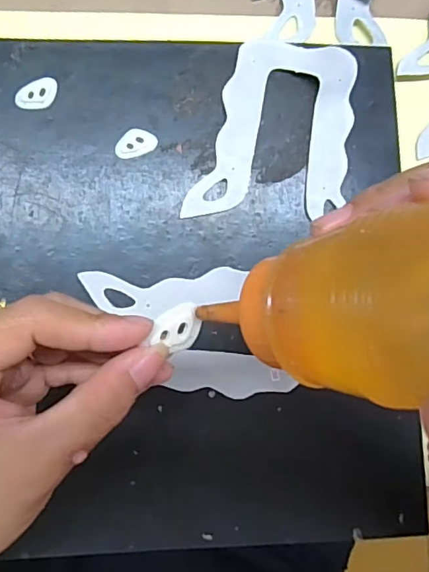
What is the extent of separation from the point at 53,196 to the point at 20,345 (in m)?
0.16

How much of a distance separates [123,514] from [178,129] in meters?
0.23

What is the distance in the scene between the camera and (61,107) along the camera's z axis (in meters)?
0.30

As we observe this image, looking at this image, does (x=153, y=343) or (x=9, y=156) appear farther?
(x=9, y=156)

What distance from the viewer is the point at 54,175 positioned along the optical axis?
297 mm

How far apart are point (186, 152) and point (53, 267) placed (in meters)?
0.11

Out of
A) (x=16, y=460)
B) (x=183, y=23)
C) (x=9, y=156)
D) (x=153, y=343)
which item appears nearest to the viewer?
(x=16, y=460)

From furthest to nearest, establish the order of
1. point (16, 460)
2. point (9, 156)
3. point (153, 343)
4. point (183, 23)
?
1. point (183, 23)
2. point (9, 156)
3. point (153, 343)
4. point (16, 460)

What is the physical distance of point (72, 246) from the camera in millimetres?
298

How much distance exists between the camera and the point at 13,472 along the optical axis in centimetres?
16.4

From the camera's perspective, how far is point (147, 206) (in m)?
0.30

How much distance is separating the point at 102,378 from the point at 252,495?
0.17 metres

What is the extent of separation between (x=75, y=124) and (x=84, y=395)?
0.618ft

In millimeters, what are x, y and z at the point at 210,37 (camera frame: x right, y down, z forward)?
(-3, -160, 314)

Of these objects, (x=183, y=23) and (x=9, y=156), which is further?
(x=183, y=23)

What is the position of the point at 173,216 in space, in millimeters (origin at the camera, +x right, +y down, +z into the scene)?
(-25, -43, 307)

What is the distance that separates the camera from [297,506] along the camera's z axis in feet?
1.05

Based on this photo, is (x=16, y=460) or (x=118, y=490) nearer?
(x=16, y=460)

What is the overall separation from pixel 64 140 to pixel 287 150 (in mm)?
139

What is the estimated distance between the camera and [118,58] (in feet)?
0.99

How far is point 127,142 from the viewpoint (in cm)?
30.3

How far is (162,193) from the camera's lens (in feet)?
1.01

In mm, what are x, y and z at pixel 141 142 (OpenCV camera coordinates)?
(-45, -89, 304)
